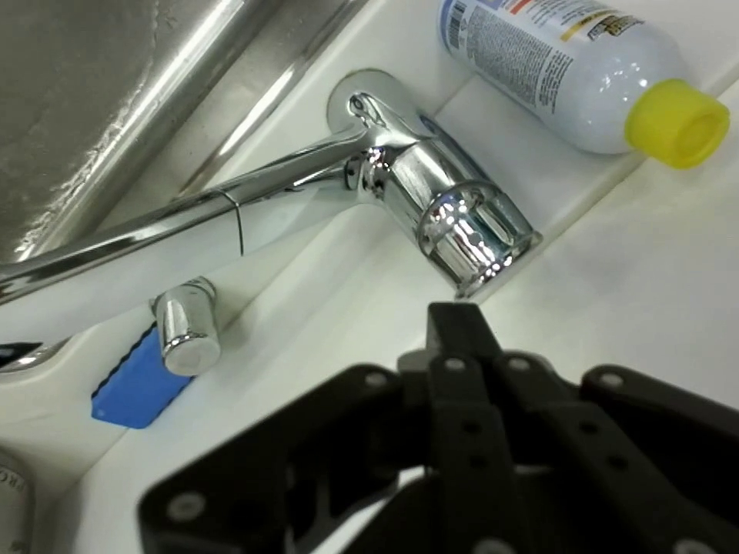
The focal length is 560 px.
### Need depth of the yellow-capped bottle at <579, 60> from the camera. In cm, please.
Roughly 26.9 cm from the viewpoint.

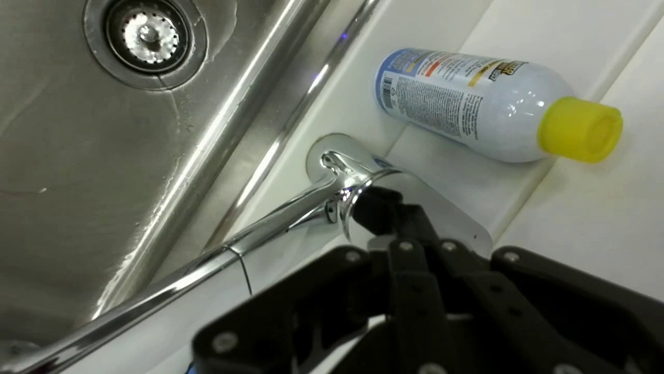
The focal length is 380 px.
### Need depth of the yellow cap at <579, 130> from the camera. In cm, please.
Roughly 20.4 cm from the viewpoint.

